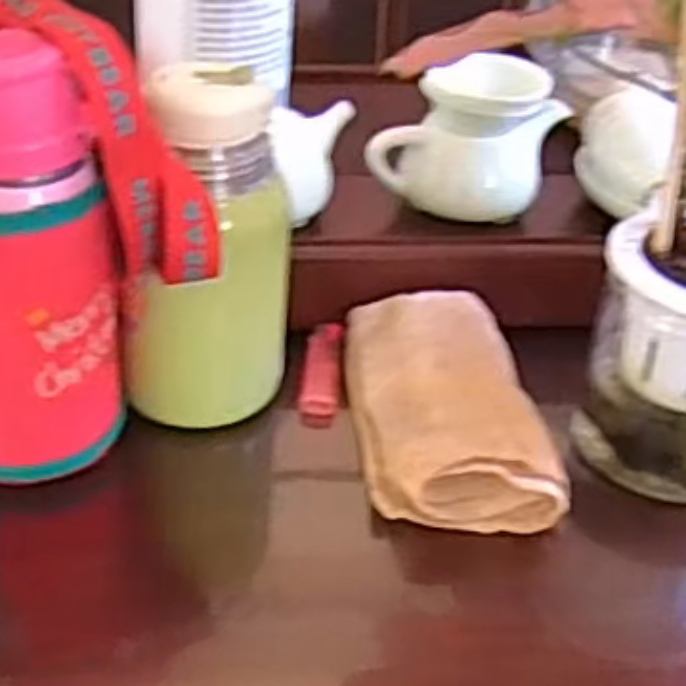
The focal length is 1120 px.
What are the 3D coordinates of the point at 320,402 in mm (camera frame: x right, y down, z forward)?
(-13, 33, 622)

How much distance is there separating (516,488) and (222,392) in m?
0.164

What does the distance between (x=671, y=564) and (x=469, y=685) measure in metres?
0.185

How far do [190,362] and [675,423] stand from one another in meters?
0.254

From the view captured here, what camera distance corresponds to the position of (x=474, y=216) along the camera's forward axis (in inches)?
28.03

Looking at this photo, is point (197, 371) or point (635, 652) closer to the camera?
point (197, 371)

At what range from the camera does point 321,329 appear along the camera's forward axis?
678mm

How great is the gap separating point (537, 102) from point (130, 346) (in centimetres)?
29.5

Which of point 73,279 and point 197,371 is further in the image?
point 197,371

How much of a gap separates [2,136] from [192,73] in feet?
0.345

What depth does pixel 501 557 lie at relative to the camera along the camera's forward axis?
575 mm

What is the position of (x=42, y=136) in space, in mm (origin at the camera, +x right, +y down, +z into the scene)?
(-132, -91, 487)

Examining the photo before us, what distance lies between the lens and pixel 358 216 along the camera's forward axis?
0.726 m

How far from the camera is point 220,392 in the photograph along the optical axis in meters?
0.606

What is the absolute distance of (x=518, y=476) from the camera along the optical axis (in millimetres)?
548

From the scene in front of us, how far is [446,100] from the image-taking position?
2.267 ft

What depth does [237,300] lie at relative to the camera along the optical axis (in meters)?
0.584

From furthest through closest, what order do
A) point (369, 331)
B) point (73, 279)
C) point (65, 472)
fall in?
point (369, 331) > point (65, 472) > point (73, 279)

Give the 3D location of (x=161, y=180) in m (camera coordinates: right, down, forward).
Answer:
(-0.082, -0.073, 0.501)

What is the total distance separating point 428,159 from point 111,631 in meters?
0.346

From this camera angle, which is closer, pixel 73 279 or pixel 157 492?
pixel 73 279

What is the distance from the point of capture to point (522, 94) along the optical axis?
690 millimetres

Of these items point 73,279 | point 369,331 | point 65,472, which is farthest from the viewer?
point 369,331
